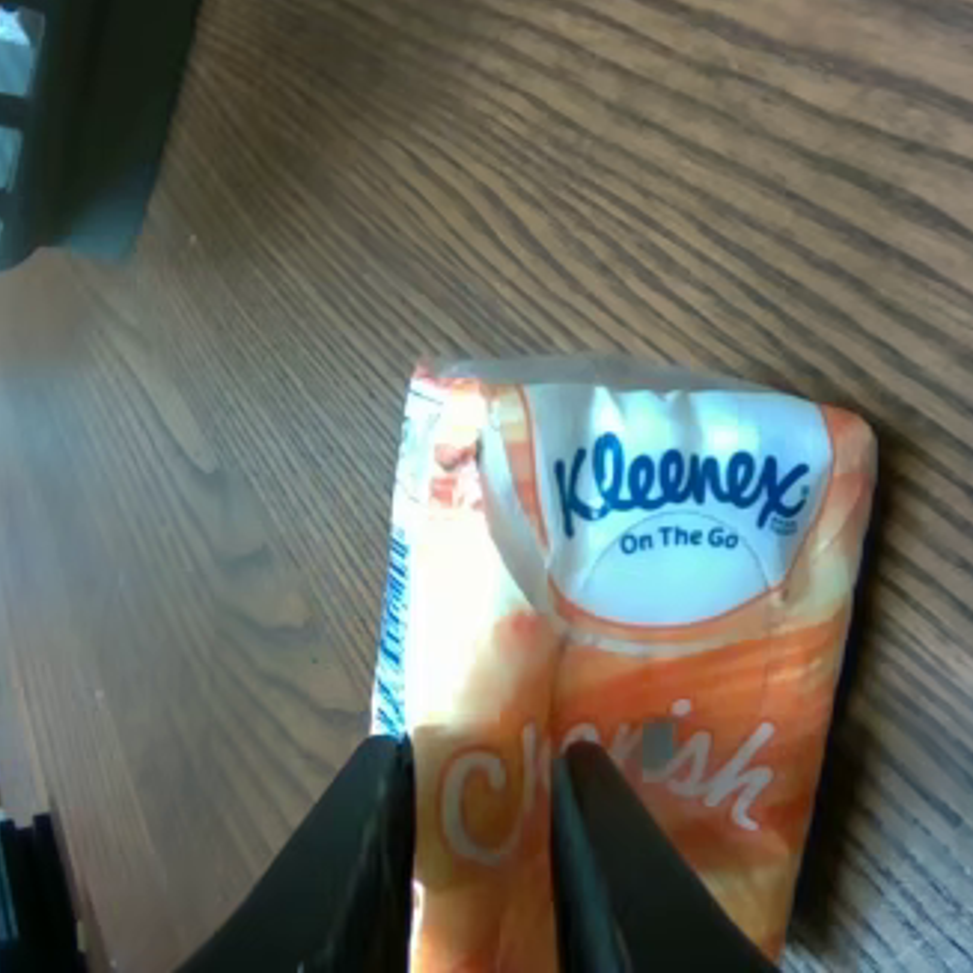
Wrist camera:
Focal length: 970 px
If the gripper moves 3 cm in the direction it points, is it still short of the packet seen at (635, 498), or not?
No
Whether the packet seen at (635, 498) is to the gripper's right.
Yes
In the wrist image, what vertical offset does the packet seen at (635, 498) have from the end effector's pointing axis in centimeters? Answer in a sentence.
In the gripper's frame, the packet seen at (635, 498) sits relative to its pointing line, up or down, at 2.3 cm up.
